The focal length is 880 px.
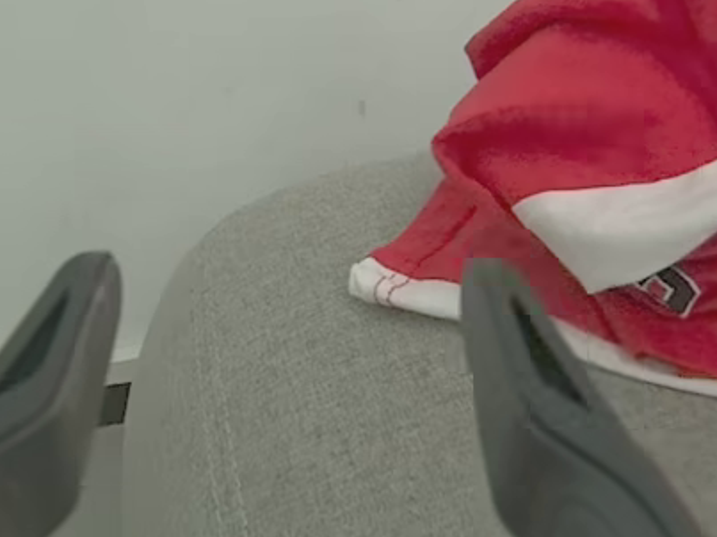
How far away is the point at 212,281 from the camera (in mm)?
324

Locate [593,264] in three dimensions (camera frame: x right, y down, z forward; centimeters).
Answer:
(5.6, -0.1, 21.3)

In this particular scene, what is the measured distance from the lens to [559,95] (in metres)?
0.225

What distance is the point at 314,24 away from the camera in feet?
1.821

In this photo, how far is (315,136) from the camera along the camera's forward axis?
1.971 feet

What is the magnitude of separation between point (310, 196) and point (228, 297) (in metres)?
0.062

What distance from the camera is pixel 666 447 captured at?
0.215m

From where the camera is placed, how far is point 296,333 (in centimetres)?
27.7

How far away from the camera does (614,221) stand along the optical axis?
0.208m

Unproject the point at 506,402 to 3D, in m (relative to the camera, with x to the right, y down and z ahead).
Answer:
(0.014, 0.013, 0.088)

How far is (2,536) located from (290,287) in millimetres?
223

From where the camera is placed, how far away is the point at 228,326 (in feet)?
0.975

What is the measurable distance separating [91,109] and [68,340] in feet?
1.622

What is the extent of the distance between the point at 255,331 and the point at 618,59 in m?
0.140

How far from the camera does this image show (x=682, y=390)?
0.228 meters

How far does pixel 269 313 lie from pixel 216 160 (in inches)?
12.64

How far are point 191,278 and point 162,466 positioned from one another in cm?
8.8

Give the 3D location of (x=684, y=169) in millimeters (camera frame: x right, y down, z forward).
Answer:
(77, -24, 210)
